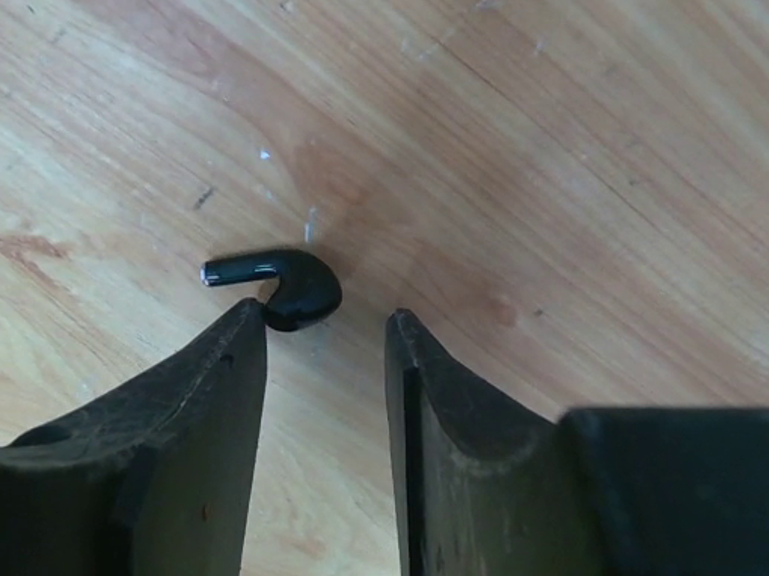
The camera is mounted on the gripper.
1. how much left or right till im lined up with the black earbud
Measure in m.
Left by 0.004 m
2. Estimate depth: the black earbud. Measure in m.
0.146 m
